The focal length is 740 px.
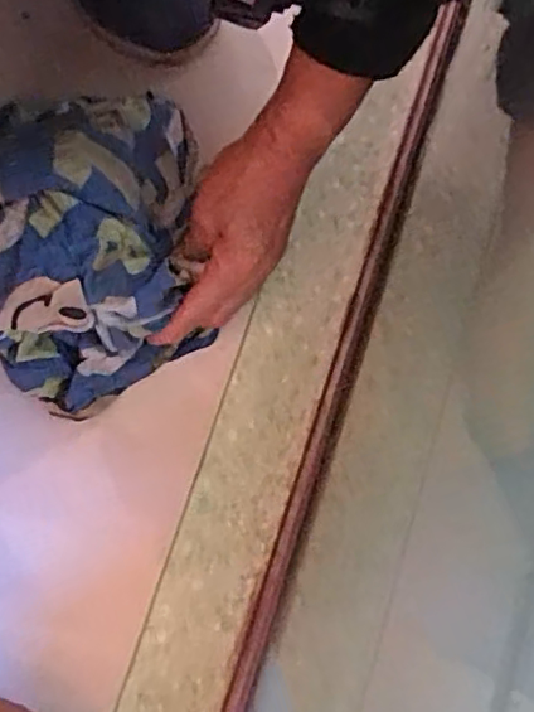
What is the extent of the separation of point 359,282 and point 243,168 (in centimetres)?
12.5

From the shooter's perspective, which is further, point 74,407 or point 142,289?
point 74,407

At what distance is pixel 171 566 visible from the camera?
444mm

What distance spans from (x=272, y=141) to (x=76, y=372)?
0.574 ft

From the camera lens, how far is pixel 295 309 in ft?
1.58

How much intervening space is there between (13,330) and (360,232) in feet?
0.77

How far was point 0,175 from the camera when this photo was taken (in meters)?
0.39

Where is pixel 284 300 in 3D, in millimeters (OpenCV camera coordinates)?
(11, -36, 483)

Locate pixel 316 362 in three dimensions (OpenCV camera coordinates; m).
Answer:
(0.031, 0.004, 0.475)

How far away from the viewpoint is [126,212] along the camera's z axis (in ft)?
1.36

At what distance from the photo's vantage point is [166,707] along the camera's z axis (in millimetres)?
424

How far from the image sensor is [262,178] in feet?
1.29

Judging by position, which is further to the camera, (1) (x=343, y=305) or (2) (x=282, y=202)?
(1) (x=343, y=305)

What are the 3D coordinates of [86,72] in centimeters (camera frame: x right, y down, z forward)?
(-13.0, -20.5, 53.0)

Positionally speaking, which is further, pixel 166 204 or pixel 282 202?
pixel 166 204

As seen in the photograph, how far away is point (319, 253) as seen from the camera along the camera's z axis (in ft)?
1.61

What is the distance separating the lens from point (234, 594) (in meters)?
0.44

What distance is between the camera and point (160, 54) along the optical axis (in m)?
0.51

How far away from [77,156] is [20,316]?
0.308 feet

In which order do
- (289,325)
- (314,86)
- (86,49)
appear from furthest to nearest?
(86,49)
(289,325)
(314,86)

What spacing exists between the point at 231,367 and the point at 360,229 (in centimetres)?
12.6

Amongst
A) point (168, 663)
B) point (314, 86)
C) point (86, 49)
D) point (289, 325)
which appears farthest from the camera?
point (86, 49)

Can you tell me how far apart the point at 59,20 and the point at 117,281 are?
251 mm
